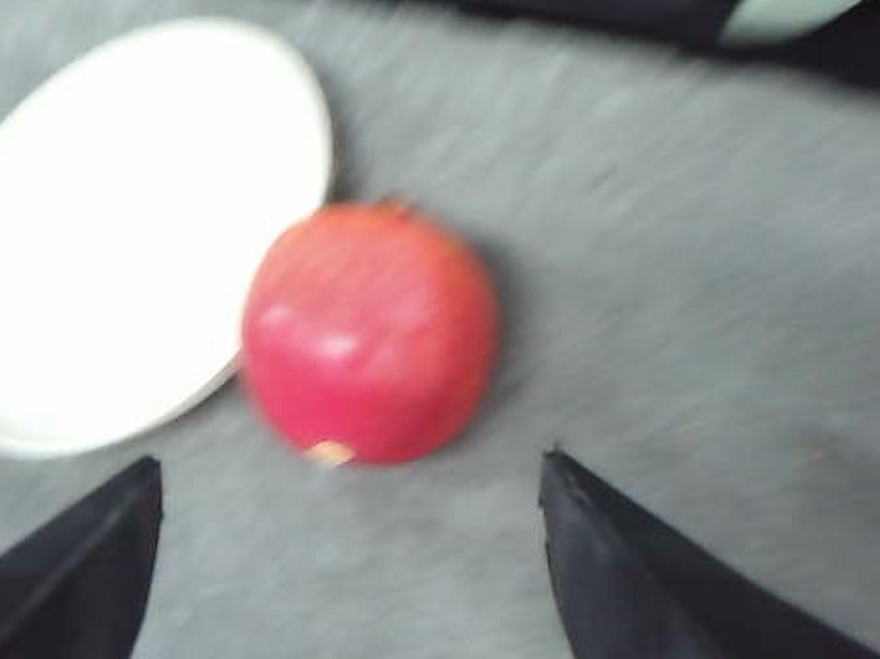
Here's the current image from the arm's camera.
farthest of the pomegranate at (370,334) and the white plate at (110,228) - The white plate
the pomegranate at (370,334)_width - 7.6cm
